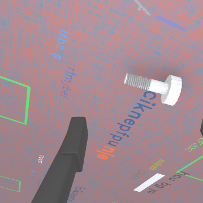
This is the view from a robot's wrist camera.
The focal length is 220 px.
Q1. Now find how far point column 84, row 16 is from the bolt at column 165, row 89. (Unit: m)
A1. 0.07 m

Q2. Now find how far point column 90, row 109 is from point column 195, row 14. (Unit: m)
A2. 0.11 m

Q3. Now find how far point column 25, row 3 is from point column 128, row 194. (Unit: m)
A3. 0.29 m

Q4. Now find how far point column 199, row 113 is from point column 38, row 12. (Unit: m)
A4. 0.13 m

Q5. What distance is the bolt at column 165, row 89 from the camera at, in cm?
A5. 14 cm

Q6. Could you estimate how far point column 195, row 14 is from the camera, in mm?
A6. 111 mm

